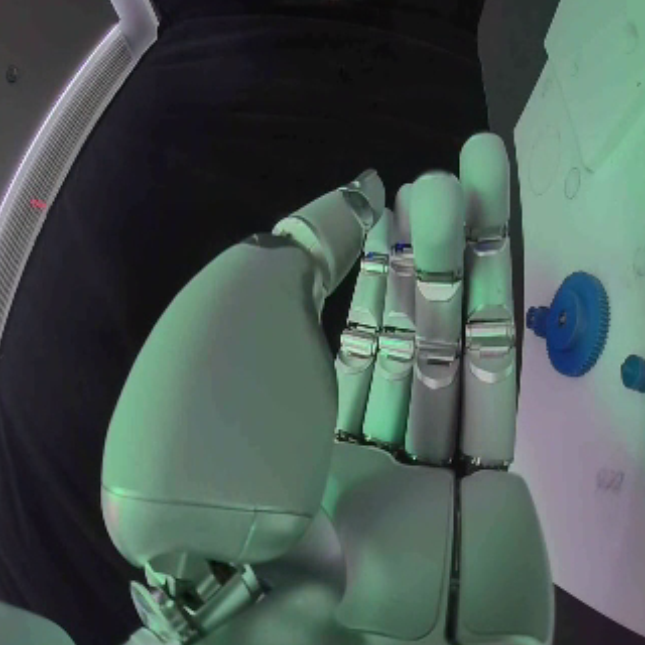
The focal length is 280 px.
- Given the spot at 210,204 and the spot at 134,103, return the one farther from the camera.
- The spot at 134,103.
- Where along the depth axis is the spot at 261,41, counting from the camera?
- 85.7 cm.
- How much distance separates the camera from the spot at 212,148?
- 77.2 cm.
